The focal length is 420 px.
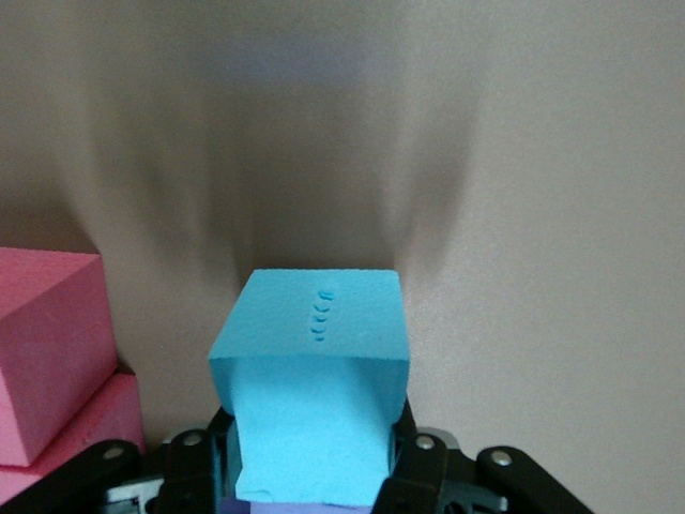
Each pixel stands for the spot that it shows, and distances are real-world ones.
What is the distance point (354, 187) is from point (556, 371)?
0.125 metres

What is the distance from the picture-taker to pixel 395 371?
4.57 inches

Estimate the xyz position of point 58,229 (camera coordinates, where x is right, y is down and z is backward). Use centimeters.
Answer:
(-12.3, -1.4, -17.6)

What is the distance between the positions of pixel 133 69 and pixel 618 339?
22.7cm

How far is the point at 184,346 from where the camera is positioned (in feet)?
0.641

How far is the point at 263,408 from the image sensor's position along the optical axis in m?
0.123

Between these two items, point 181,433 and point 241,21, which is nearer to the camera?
point 181,433

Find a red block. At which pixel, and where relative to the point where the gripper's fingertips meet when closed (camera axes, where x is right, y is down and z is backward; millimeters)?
(48, 343), offset (-100, -32, 11)

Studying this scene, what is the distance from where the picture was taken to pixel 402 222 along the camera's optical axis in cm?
16.7

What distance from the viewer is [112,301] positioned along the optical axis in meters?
0.189

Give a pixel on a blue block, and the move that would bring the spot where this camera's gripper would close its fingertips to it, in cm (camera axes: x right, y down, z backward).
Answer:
[310,353], offset (0.1, -3.7, 4.9)

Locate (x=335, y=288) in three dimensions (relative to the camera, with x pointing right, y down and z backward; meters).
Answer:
(-0.004, 0.010, -0.152)

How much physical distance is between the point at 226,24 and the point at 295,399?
0.422 ft

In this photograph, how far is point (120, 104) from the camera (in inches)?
6.13

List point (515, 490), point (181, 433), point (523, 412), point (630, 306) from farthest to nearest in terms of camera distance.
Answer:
point (523, 412)
point (630, 306)
point (181, 433)
point (515, 490)

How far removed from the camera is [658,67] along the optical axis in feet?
0.468

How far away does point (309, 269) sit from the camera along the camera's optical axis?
0.177 m

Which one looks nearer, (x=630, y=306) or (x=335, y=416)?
(x=335, y=416)

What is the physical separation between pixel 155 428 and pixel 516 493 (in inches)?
7.39
